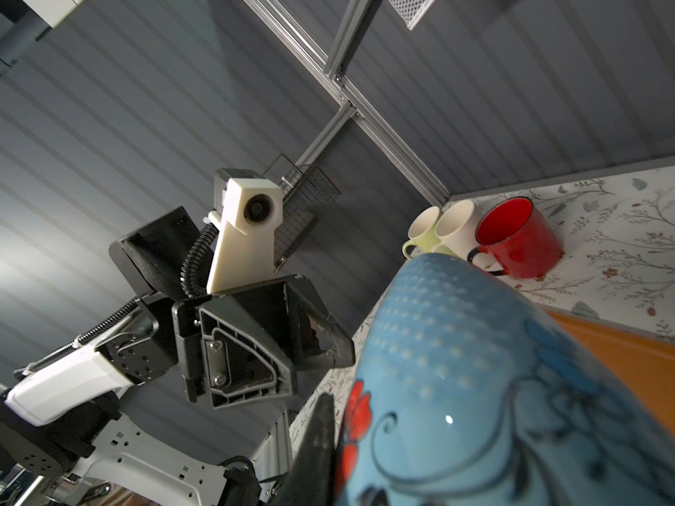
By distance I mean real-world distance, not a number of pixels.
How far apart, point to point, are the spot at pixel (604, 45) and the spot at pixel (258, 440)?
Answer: 102 centimetres
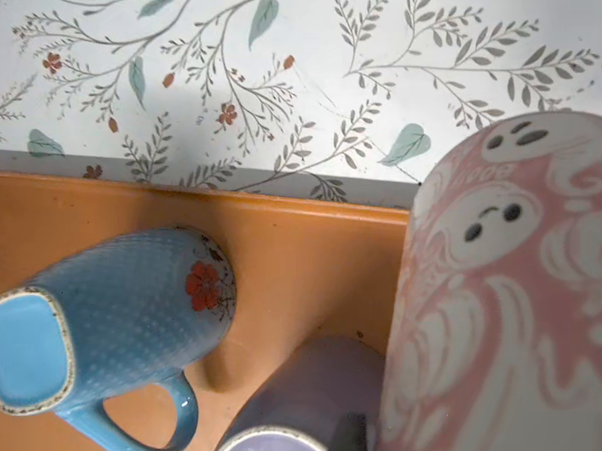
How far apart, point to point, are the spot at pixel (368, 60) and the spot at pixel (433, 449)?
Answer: 24 centimetres
